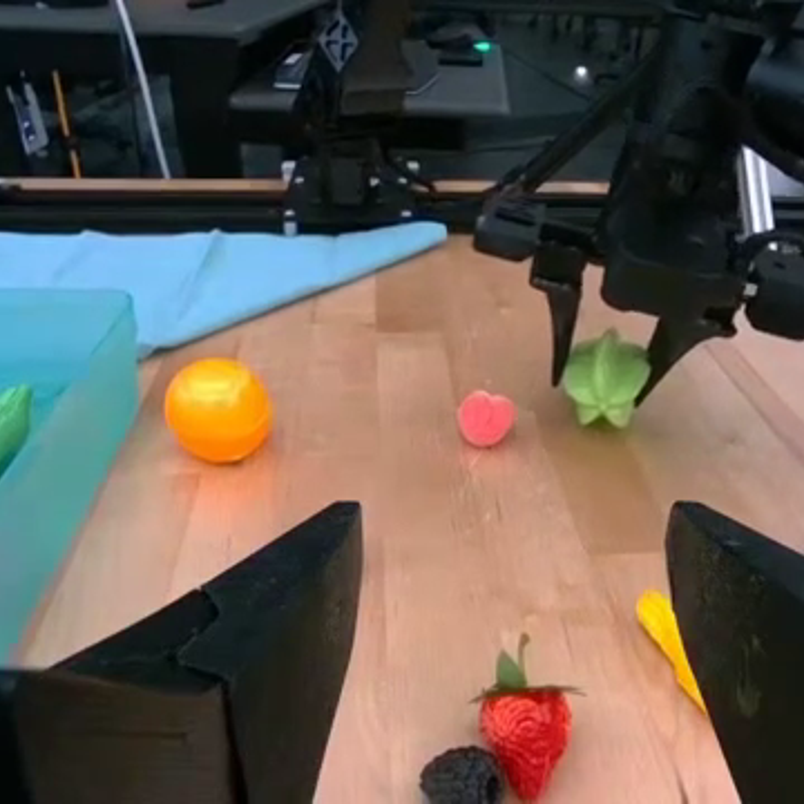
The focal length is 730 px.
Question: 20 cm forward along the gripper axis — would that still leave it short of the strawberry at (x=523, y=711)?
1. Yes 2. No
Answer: 2.

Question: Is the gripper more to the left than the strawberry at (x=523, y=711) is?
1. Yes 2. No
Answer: 1.

